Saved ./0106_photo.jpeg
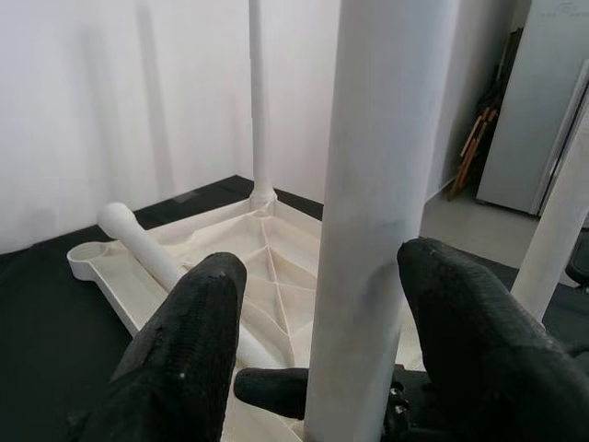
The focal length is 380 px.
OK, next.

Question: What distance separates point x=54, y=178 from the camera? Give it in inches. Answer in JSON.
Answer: {"result_in": 25.1}

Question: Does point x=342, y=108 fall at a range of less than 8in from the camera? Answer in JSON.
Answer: {"result": true}

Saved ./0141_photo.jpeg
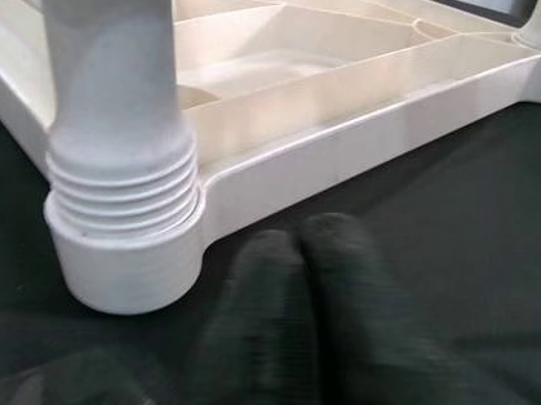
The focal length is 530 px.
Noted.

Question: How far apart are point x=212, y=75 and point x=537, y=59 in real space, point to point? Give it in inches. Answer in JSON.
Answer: {"result_in": 9.2}

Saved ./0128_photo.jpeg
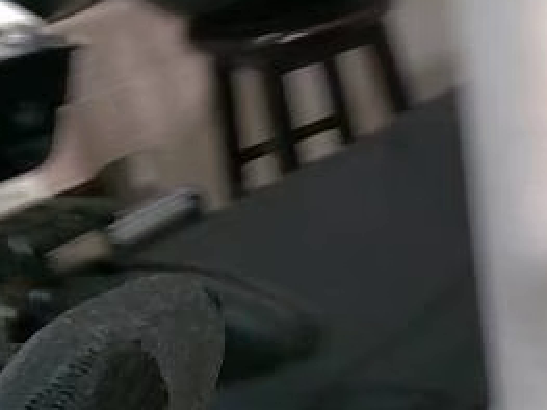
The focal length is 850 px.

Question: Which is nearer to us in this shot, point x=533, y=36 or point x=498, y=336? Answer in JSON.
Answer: {"result": "point x=533, y=36"}

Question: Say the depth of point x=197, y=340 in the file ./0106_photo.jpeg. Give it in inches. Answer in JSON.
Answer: {"result_in": 2.6}

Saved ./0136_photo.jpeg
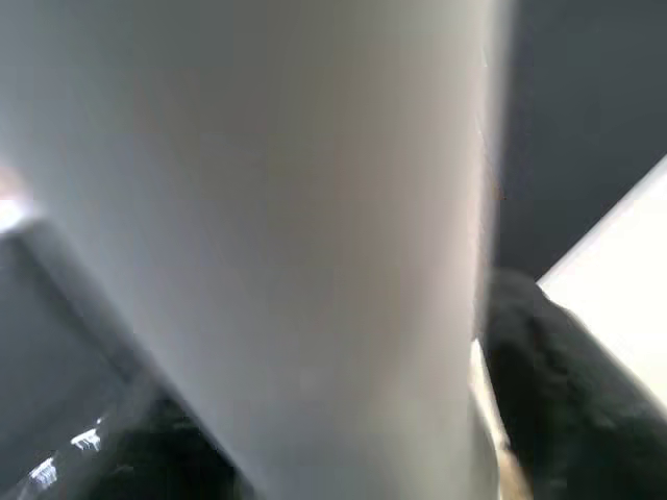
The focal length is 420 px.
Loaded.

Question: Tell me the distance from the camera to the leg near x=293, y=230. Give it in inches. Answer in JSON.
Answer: {"result_in": 1.8}

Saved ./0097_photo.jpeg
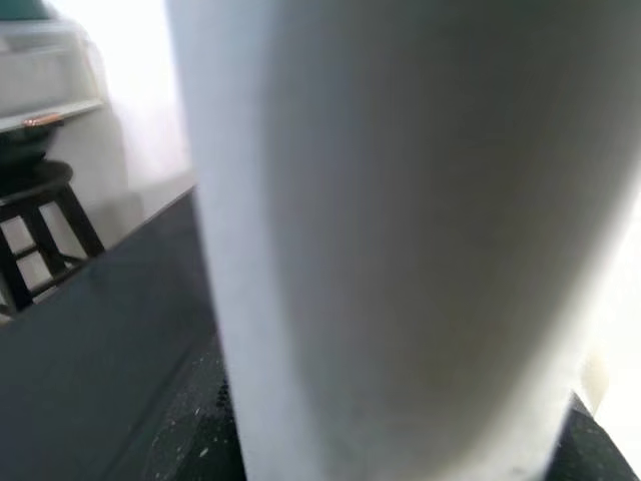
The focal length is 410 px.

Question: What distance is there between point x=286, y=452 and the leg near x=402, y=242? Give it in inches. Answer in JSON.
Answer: {"result_in": 1.6}

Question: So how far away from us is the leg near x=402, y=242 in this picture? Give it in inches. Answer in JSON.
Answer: {"result_in": 2.1}

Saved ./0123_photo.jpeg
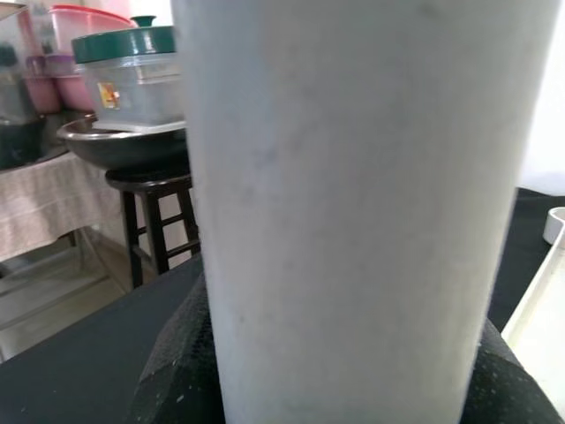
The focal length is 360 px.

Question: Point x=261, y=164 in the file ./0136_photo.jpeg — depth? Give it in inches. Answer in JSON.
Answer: {"result_in": 1.8}

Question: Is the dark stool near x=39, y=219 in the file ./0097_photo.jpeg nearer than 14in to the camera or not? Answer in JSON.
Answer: {"result": false}

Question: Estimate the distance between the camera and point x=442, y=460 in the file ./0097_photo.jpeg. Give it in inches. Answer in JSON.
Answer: {"result_in": 2.6}

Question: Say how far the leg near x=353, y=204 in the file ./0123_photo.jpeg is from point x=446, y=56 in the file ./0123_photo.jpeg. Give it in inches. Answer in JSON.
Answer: {"result_in": 0.8}

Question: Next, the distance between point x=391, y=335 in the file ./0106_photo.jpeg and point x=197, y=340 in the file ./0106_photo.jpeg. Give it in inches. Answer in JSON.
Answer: {"result_in": 2.5}

